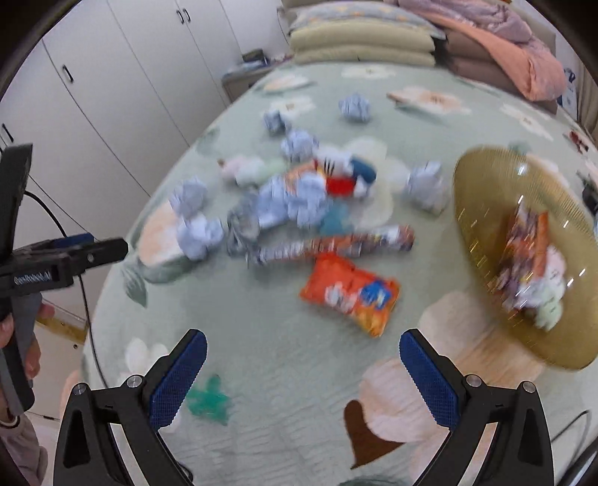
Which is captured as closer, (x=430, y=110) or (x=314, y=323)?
(x=314, y=323)

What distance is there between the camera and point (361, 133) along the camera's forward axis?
34.7cm

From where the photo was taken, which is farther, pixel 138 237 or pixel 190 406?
pixel 138 237

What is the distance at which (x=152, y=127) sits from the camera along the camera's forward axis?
2.793 ft

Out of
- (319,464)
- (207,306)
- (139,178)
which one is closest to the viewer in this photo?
(319,464)

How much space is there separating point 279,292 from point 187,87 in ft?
4.79

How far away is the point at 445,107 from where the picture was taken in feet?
1.21

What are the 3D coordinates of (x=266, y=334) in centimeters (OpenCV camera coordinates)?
(-3.4, 6.8, 21.8)

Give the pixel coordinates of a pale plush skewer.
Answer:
(549, 292)

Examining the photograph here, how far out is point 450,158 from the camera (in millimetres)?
280

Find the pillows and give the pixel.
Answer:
(363, 39)

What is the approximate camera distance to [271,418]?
0.581ft

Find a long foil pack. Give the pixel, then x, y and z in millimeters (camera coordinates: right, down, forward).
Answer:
(336, 243), at (35, -22, 225)

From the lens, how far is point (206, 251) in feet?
0.88

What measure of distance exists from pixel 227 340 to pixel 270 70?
161.9 centimetres

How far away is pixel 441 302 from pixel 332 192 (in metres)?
0.16

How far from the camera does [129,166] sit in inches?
31.58

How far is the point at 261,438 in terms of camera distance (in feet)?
0.55

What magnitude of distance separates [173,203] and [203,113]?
129.1 centimetres

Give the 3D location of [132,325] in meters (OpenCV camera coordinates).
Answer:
(-0.244, 0.087, 0.262)

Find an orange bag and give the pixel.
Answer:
(351, 292)

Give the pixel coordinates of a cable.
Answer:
(86,309)
